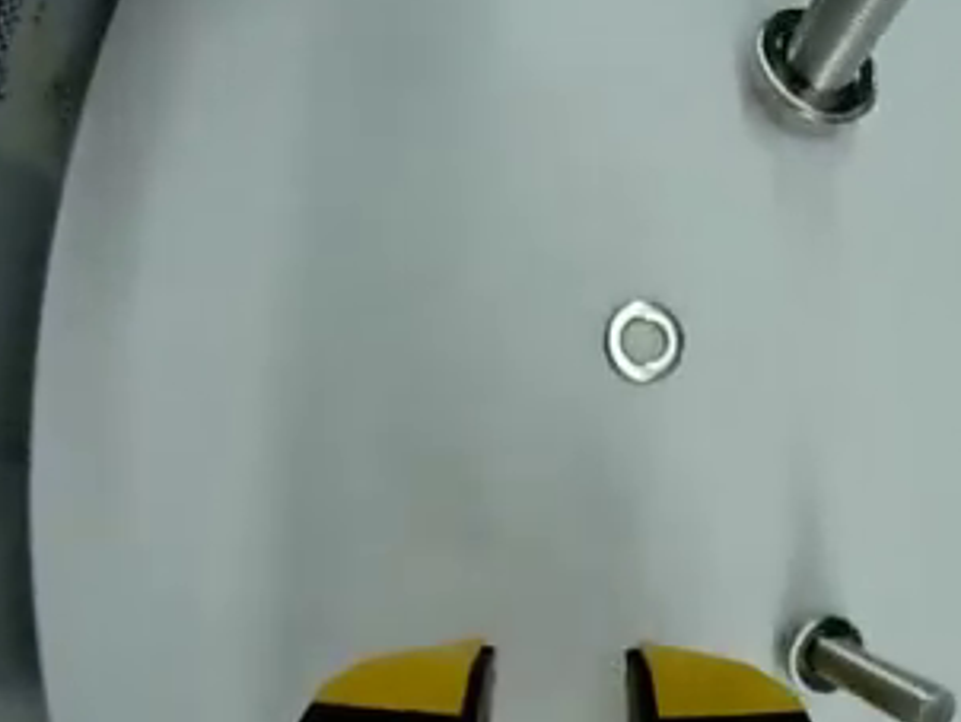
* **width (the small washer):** 0.019 metres
